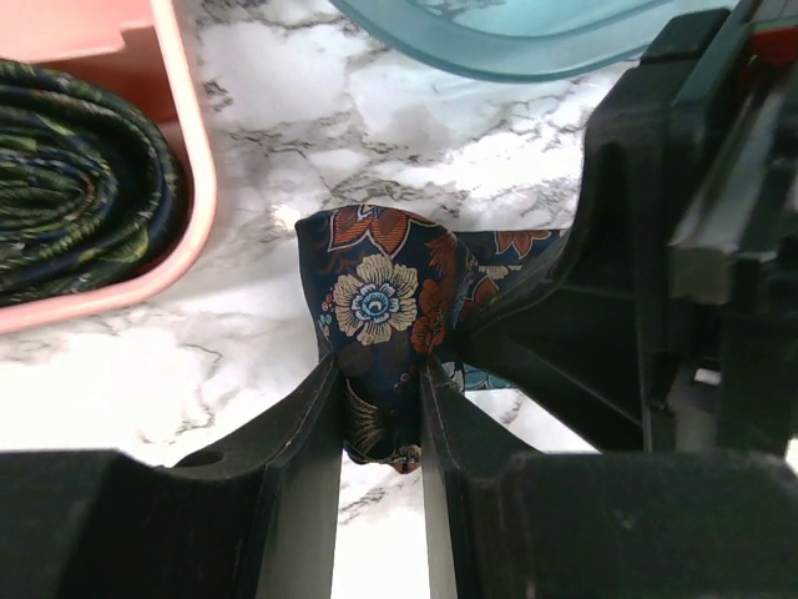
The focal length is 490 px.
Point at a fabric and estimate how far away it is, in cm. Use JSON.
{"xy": [92, 181], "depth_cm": 13.8}
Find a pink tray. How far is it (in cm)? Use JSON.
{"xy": [122, 46], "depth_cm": 12.3}
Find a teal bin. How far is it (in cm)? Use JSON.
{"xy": [494, 40], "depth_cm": 13.3}
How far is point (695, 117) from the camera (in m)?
0.065
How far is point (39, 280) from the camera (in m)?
0.114
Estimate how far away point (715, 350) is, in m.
0.093
